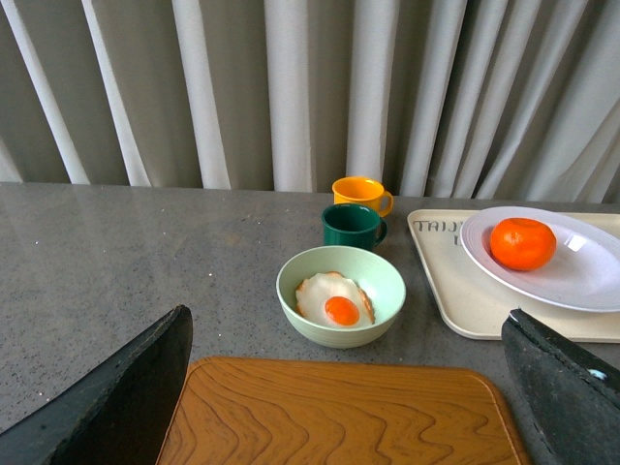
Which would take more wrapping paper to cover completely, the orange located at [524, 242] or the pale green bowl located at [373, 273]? The pale green bowl.
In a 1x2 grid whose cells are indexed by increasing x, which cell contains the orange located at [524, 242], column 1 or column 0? Column 1.
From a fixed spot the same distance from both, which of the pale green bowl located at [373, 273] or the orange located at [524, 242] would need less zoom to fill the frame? The pale green bowl.
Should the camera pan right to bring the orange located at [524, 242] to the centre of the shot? Yes.
